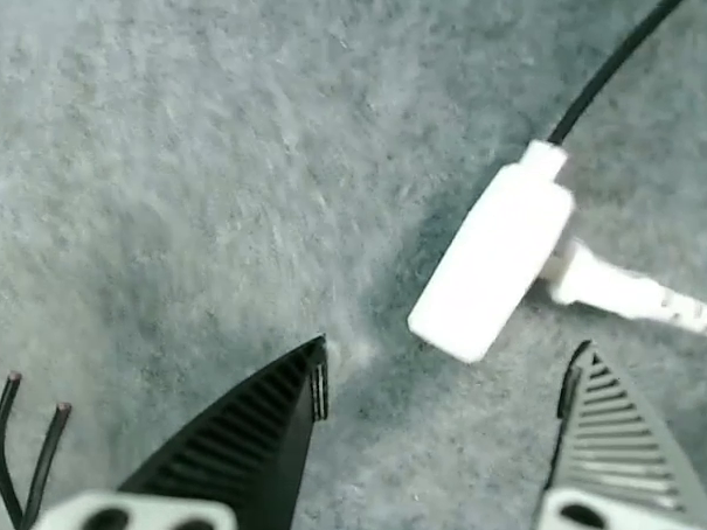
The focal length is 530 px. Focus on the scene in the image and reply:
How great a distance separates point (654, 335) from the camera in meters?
0.15

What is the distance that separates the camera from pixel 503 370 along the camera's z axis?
167 mm

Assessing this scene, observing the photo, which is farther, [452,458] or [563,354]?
[452,458]

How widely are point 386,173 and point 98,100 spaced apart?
92 millimetres

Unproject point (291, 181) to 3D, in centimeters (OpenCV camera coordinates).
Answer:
(-1.9, -2.5, 15.9)

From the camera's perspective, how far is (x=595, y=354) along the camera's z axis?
0.365 ft

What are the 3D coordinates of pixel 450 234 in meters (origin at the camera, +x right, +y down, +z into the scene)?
(0.028, -0.009, 0.155)

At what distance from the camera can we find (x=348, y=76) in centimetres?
14.4

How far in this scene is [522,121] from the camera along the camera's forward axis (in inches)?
5.50

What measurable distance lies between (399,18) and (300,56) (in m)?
0.03

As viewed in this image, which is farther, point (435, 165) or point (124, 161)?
point (124, 161)

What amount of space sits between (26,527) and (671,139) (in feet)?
1.02

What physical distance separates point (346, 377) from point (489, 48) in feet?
0.36

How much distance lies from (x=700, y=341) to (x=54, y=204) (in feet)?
0.68

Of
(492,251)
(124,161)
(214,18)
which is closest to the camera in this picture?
(492,251)

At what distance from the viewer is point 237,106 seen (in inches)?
6.07

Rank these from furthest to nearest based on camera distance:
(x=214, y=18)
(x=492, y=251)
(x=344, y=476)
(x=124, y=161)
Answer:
1. (x=344, y=476)
2. (x=124, y=161)
3. (x=214, y=18)
4. (x=492, y=251)

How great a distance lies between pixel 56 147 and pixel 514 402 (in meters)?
0.17

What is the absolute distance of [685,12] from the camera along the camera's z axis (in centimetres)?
12.3

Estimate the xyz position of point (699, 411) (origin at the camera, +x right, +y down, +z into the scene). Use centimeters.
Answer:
(10.4, 4.4, 15.9)

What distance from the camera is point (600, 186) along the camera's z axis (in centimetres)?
14.2

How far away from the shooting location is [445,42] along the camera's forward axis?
5.37 inches
